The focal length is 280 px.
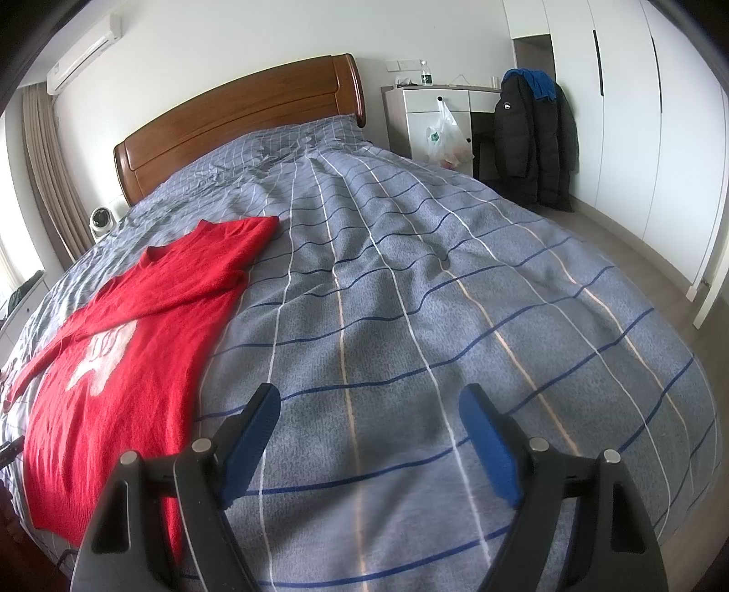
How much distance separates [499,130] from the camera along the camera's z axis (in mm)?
1247

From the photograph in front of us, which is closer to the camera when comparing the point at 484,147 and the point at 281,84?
the point at 281,84

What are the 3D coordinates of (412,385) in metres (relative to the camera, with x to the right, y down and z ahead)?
(0.024, 0.040, 0.150)

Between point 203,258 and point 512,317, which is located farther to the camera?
point 203,258

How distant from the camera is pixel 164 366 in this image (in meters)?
0.170

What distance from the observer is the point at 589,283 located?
15.5cm

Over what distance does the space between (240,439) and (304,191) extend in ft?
1.479

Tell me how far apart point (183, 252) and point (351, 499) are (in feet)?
1.301

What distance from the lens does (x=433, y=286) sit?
195mm

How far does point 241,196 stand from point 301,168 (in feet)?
0.704

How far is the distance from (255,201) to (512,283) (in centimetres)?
47.0

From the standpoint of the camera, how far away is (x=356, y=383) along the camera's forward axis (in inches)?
5.97

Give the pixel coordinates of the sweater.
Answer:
[123, 354]

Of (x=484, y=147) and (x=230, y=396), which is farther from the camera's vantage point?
(x=484, y=147)

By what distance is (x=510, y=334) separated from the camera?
145 mm

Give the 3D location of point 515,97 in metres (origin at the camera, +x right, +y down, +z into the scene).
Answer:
(0.826, -1.215, 1.058)

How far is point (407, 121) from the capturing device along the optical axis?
1253mm

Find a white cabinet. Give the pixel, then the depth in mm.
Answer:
(433,118), 1244 mm

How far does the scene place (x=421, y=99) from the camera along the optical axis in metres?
1.170
